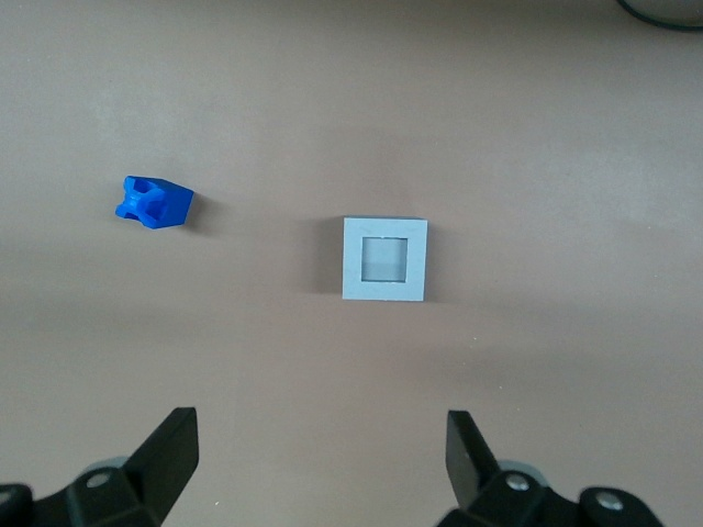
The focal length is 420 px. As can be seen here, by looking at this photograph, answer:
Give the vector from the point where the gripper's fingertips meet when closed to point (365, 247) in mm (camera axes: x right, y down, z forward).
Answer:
(19, -72, 314)

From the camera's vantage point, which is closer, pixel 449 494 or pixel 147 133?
pixel 147 133

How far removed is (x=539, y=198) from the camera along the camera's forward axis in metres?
0.534

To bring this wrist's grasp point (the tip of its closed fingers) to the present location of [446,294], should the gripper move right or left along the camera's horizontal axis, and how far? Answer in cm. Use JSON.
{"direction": "right", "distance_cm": 12.7}

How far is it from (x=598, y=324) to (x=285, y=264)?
421mm

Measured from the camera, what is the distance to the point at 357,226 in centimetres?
45.9

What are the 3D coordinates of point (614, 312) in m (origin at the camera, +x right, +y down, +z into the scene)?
(0.342, 0.064, 0.557)

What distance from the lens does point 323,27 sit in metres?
0.502

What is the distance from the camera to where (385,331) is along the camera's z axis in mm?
560

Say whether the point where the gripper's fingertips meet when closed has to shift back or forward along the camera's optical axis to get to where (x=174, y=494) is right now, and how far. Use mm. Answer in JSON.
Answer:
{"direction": "back", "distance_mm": 36}

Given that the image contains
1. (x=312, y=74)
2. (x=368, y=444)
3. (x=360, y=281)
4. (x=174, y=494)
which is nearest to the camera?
(x=174, y=494)

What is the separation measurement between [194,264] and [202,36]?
0.277 meters

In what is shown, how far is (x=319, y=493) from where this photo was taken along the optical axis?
59.5 cm

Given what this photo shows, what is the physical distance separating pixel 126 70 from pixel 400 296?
16.77 inches

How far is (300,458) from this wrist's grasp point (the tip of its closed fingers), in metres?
0.488

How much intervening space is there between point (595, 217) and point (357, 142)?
31.9 cm

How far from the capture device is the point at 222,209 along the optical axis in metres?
0.534

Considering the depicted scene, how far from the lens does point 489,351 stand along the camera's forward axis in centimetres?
56.4

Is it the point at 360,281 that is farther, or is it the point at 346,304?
the point at 346,304

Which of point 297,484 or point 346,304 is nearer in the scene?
point 346,304

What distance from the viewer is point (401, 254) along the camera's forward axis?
46.9cm

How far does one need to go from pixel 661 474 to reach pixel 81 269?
0.839 metres

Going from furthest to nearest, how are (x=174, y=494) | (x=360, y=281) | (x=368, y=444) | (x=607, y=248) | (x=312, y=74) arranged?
(x=368, y=444) → (x=607, y=248) → (x=312, y=74) → (x=360, y=281) → (x=174, y=494)

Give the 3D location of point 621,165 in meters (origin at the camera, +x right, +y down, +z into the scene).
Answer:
(0.333, -0.125, 0.529)

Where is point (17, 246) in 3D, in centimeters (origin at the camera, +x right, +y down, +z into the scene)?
(-43.6, -2.3, 53.9)

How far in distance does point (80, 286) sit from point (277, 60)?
1.255ft

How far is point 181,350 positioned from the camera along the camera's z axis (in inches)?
22.10
